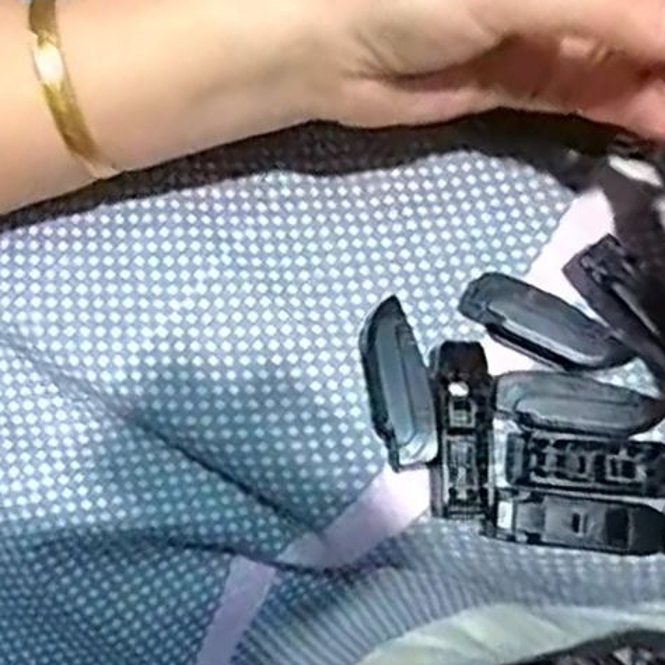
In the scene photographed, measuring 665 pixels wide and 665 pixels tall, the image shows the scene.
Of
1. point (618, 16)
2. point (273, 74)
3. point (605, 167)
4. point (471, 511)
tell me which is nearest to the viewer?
point (618, 16)

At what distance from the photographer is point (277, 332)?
0.314 m

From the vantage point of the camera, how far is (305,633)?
1.321 feet

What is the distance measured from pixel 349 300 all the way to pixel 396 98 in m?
0.079

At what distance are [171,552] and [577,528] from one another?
0.161 m

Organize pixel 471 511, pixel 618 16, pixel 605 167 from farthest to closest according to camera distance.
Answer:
1. pixel 605 167
2. pixel 471 511
3. pixel 618 16

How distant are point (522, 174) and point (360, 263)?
68 millimetres

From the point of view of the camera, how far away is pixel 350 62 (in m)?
0.248

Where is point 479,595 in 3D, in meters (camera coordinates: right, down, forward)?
(0.064, 0.114, 0.407)

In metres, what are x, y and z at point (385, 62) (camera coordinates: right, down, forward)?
(0.014, -0.072, 0.248)

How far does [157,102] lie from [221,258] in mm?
74

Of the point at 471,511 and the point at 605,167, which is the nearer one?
the point at 471,511

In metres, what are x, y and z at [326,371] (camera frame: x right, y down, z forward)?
(-0.002, 0.013, 0.312)

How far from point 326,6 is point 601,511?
170mm

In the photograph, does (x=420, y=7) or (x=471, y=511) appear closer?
(x=420, y=7)

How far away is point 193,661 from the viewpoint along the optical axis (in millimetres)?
372

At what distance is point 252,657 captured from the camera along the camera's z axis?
0.391m

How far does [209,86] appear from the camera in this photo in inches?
10.11

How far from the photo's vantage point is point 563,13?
229 mm

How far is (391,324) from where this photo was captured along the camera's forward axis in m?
0.306

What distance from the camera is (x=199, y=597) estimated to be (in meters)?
0.367

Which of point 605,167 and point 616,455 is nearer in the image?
point 616,455

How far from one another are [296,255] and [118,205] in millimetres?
65
